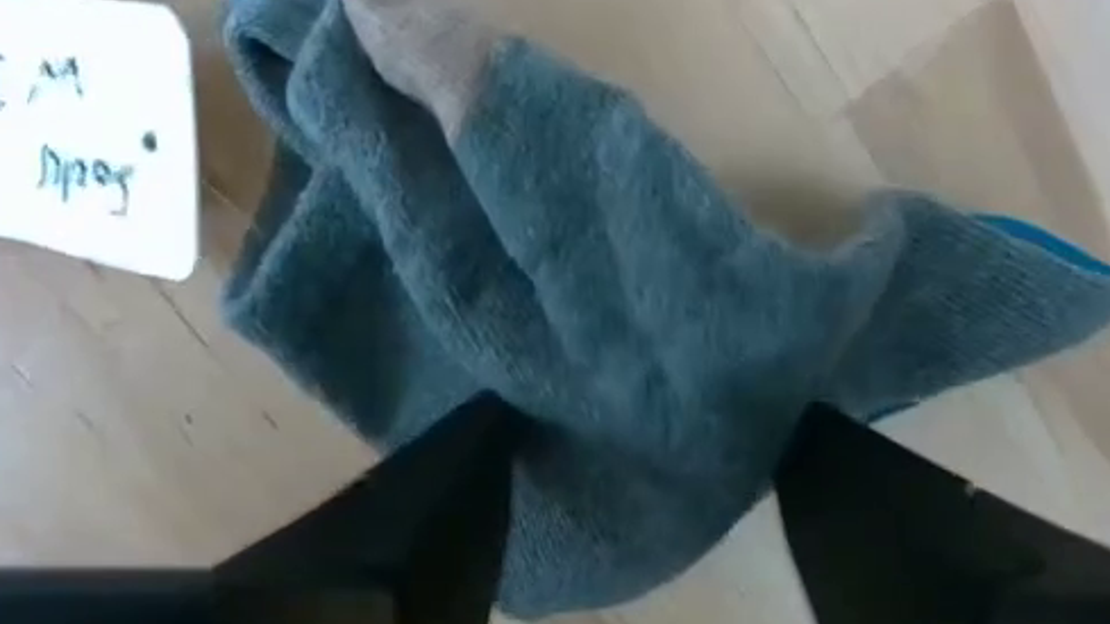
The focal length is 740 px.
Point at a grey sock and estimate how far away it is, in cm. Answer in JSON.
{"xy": [598, 325], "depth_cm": 9.4}
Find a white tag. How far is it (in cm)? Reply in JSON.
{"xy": [57, 125], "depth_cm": 10.6}
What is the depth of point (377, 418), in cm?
11.3
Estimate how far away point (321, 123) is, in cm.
9.5
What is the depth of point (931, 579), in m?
0.067
